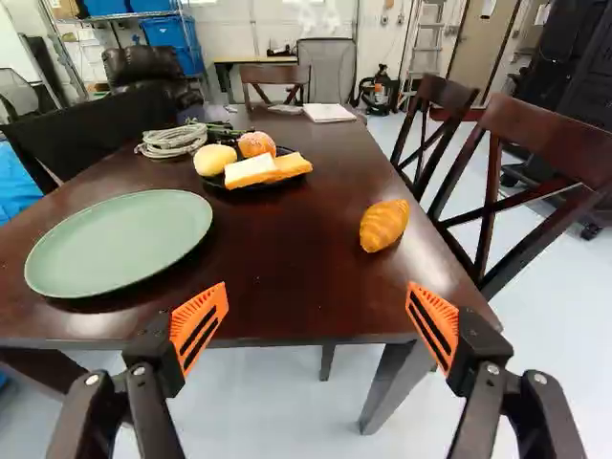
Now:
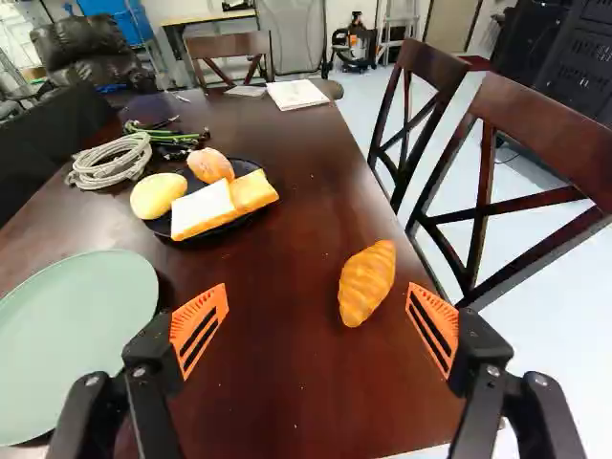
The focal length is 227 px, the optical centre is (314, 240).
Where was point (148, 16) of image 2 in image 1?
[203, 54]
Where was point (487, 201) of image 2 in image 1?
[494, 199]
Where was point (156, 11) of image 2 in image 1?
[210, 51]
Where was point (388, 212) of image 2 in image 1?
[404, 190]
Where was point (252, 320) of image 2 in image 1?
[287, 243]
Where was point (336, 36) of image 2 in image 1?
[362, 84]
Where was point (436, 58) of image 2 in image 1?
[451, 88]
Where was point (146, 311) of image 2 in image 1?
[203, 226]
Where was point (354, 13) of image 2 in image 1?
[380, 66]
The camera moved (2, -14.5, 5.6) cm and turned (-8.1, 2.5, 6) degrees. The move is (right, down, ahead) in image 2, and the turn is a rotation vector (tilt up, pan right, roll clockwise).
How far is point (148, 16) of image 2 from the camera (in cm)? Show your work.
In image 1: (203, 54)
Lens distortion: too large to triangulate
Depth by eye: about 257.0 cm
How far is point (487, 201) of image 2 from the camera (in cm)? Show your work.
In image 1: (494, 199)
Lens distortion: small
With the camera's turn undone = (494, 199) rotated by (8.1, -2.5, -6) degrees = (479, 148)
Parallax in y = 148 - 201 = -53 px
Pixels from centre = 148 - 240 = -92 px
Depth = (focal length * move down - pixels from centre * move ahead) / parallax = (227 * (-14.5) - (-92) * 5.6) / (-53) = (-3291.5 - (-515.2)) / (-53) = -2776.3 / (-53) = 52.4 cm
